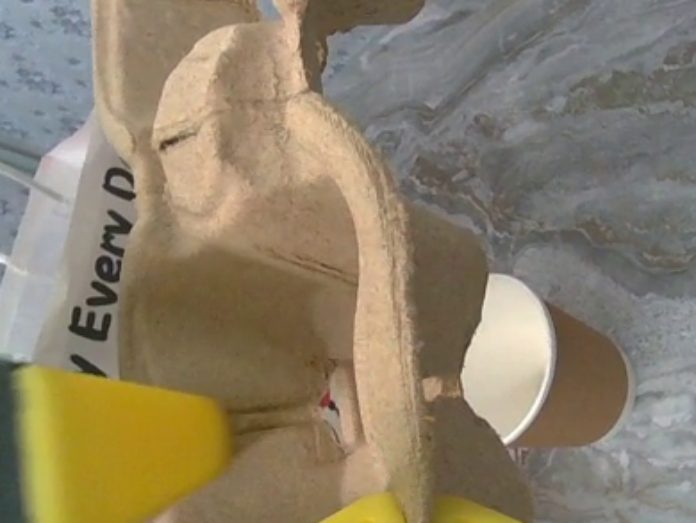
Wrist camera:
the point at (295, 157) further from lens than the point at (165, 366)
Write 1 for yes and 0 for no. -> 0
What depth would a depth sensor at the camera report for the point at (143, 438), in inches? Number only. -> 5.2
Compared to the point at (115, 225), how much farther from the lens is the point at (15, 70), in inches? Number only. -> 17.9
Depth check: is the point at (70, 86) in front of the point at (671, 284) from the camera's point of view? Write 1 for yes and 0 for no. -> 0
